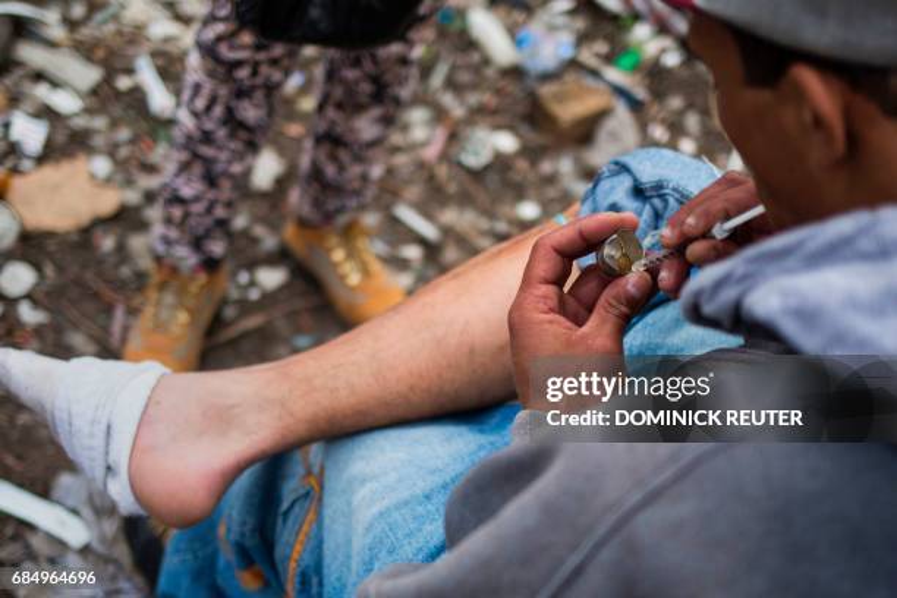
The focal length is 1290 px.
Q: Of the spot at <258, 65> and the white plastic fragment @ <60, 65>, which sits deeper in the scene?
A: the white plastic fragment @ <60, 65>
Q: What's the distance to the tan work boot @ <345, 268> from the camera position (cm)?
A: approximately 190 cm
Q: closer to camera: the spot at <113, 381> or the spot at <107, 9>?
A: the spot at <113, 381>
